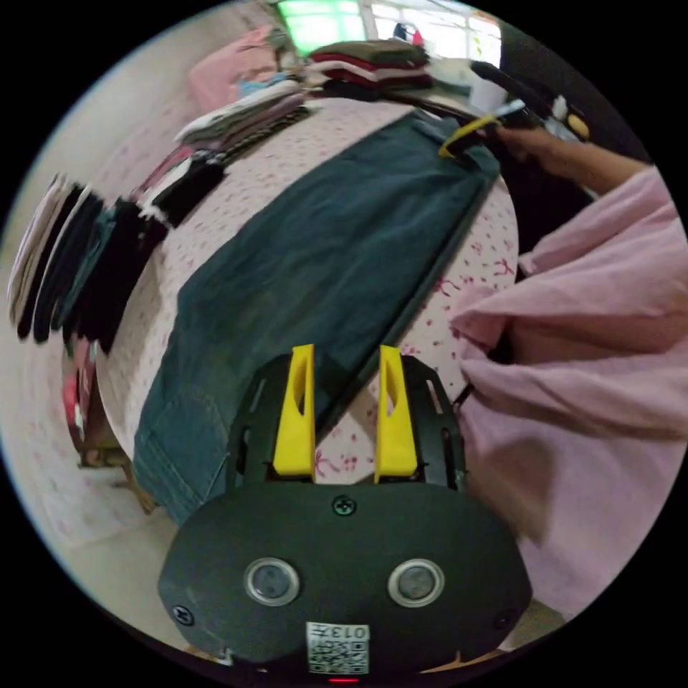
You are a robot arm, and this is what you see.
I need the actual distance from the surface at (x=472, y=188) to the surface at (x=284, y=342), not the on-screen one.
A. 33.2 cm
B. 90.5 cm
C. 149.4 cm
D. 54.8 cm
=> A
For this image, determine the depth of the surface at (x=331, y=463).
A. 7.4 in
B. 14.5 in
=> A
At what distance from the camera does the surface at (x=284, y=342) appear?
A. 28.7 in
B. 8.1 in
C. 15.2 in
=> B
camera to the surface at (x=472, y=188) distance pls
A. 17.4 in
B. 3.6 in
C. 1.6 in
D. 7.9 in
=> D
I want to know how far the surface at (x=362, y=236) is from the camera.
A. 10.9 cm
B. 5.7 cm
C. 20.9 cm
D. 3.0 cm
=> C
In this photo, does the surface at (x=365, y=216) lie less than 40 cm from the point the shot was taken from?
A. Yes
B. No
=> A
